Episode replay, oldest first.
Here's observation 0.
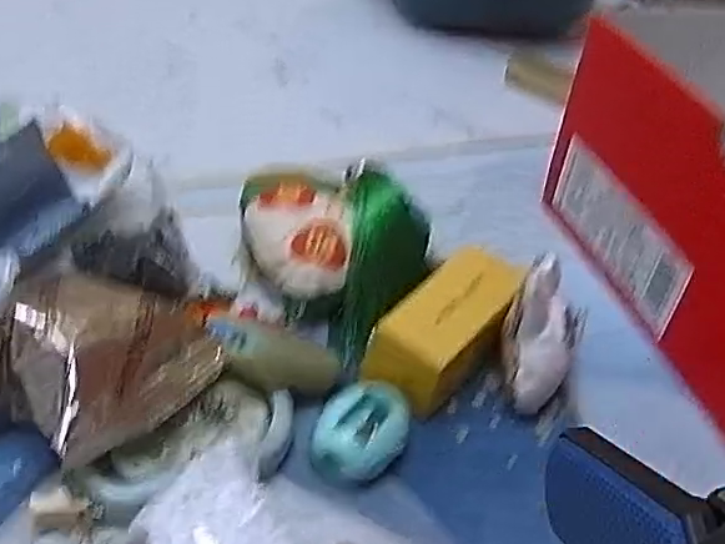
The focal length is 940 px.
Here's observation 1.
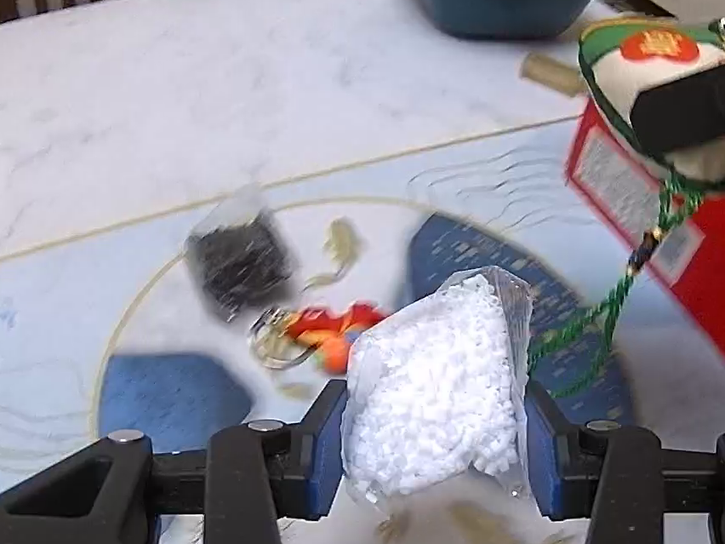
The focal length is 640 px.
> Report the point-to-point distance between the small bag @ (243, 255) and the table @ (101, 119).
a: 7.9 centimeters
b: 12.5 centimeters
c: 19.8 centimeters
c
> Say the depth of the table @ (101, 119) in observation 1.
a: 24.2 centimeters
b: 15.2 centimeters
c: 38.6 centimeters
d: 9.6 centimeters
c
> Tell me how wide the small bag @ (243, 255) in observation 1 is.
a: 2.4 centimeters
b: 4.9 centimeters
b
